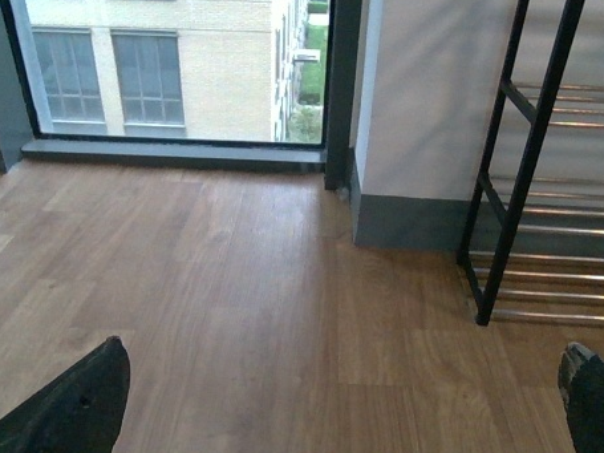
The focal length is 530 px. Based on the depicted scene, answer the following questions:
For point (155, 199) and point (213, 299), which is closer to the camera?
point (213, 299)

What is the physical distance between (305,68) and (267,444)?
3.411 ft

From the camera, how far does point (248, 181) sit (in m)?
1.324

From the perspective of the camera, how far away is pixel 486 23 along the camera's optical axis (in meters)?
0.830

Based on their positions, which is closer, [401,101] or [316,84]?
[401,101]

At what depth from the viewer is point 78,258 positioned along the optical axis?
101.0 cm

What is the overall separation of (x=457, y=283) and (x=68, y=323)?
0.668 metres

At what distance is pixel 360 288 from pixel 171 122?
0.861 metres

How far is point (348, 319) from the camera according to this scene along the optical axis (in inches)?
34.06

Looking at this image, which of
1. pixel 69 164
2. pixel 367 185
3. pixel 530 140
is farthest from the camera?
pixel 69 164

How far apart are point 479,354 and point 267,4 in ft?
3.270

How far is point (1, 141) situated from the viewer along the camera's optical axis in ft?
4.505

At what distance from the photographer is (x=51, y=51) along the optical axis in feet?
4.731

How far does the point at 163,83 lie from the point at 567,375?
150.1 cm

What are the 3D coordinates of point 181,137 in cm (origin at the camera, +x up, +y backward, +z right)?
(25.7, -154.1, -35.1)

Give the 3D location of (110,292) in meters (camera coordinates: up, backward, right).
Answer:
(-0.116, -0.916, -0.334)

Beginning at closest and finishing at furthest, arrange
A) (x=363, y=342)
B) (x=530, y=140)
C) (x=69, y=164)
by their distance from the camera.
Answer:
(x=530, y=140), (x=363, y=342), (x=69, y=164)

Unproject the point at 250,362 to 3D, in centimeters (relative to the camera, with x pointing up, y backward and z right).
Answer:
(-20.0, -77.8, -7.7)

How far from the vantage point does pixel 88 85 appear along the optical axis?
4.874 feet

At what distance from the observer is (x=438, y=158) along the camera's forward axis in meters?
0.972

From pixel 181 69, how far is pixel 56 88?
0.372 metres

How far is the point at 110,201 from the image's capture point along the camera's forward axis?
121.9 cm
